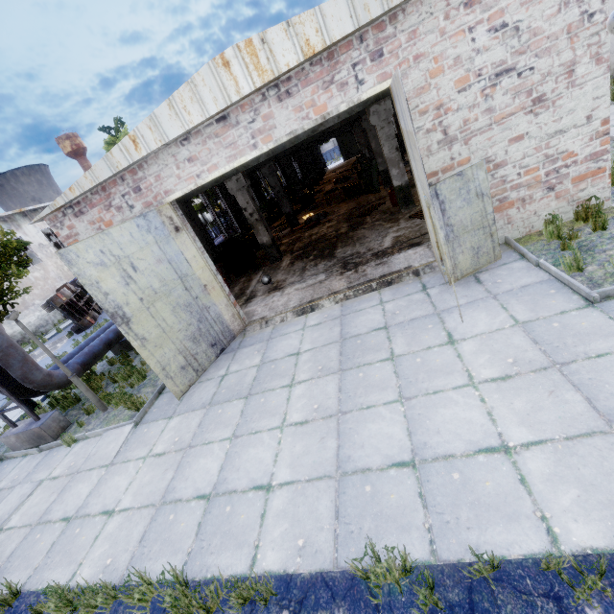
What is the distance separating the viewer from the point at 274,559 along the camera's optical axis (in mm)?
3426

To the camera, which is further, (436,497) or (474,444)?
(474,444)

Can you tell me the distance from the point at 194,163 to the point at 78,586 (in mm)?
7556

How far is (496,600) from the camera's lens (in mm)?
2469

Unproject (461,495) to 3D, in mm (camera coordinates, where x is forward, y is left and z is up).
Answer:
(3188, -1609, -1957)

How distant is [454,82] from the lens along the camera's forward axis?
19.1 ft

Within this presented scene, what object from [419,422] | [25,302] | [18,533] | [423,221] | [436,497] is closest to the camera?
[436,497]

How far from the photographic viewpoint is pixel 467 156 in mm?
6391

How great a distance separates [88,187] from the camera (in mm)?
7340

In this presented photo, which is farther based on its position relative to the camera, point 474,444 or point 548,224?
point 548,224

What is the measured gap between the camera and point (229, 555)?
3.67 m

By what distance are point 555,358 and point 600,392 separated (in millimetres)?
664

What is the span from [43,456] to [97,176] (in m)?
7.13

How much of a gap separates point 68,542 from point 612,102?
22223 millimetres

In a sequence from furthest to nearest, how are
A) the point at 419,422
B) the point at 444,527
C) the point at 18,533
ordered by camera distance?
the point at 18,533, the point at 419,422, the point at 444,527

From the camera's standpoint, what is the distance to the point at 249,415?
5.72 m

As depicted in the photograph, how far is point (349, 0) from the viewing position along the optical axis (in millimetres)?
5250

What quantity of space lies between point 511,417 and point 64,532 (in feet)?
23.4

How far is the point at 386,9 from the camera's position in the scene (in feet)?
17.2

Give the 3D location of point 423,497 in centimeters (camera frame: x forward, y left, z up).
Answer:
(332, -126, -206)

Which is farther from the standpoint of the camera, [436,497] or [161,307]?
[161,307]

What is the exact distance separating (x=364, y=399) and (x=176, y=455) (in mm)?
3642

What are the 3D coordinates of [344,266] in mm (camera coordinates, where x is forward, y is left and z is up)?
(9898, -1222, 1315)
